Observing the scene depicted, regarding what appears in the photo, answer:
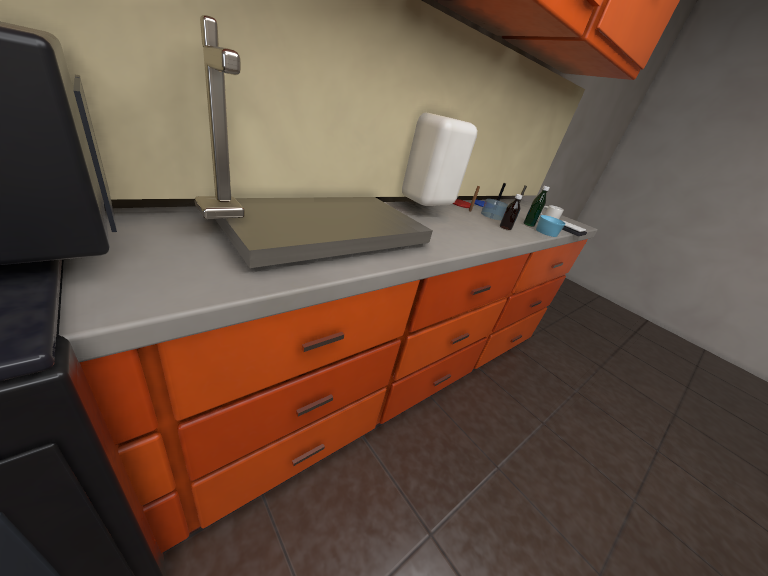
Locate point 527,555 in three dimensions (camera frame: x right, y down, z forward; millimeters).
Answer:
(528, 985, 1134)

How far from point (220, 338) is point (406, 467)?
1.044 m

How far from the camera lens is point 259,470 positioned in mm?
990

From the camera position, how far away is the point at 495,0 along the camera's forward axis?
0.943 meters

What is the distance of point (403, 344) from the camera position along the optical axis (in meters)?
1.173

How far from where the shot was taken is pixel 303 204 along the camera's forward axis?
1005mm

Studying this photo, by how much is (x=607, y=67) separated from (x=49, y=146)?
6.341 ft

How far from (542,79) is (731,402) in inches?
101.05

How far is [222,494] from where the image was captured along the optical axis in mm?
935

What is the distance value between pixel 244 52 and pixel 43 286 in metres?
0.672

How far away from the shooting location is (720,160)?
248.0cm

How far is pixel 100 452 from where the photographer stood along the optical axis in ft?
1.695

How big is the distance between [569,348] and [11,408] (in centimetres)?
272.4

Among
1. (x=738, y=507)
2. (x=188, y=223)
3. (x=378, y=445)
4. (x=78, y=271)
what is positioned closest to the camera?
(x=78, y=271)

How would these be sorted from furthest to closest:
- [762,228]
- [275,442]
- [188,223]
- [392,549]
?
[762,228] → [392,549] → [275,442] → [188,223]

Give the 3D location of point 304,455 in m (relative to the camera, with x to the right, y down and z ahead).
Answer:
(-0.280, 0.591, 1.087)

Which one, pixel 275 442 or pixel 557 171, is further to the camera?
pixel 557 171

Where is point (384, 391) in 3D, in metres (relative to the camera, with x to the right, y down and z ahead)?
(0.002, 0.419, 1.247)

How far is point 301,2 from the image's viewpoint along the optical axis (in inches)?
30.82

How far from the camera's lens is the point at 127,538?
0.660m

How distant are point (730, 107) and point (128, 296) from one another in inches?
154.03

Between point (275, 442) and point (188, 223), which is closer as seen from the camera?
point (188, 223)

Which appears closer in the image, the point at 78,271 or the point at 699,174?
the point at 78,271
